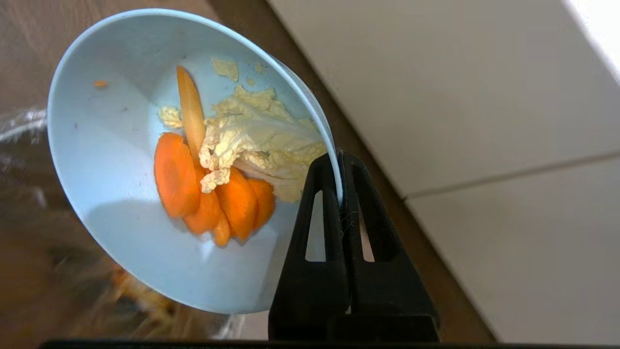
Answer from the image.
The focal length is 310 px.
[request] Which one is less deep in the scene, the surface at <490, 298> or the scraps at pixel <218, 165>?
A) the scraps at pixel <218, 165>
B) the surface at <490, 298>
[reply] A
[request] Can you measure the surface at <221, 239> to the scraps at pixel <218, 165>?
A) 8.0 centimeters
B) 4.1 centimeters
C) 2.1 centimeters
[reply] B
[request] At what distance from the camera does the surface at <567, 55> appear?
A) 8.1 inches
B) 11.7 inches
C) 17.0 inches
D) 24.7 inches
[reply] A
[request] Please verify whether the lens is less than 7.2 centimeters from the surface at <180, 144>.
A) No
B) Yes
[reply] A
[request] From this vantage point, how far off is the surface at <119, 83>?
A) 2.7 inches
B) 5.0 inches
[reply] B
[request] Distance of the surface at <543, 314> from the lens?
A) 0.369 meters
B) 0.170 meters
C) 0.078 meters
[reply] A
